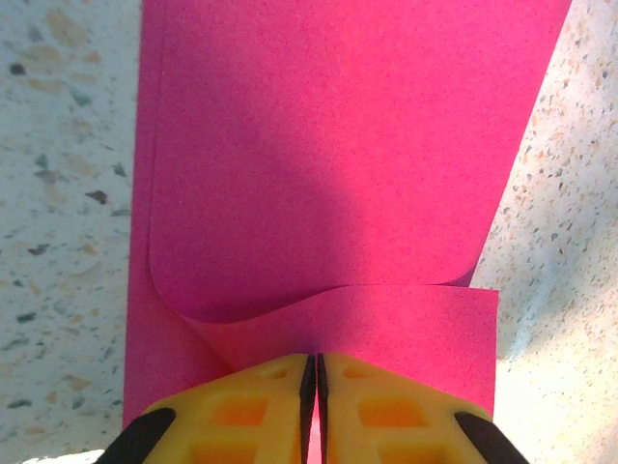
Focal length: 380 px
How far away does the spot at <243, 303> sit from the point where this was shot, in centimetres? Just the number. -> 7.6
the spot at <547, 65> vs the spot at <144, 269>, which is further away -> spot at <547, 65>
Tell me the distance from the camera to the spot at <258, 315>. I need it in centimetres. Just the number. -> 7.9
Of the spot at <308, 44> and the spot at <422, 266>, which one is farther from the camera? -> spot at <422, 266>
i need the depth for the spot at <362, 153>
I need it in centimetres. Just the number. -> 7.8
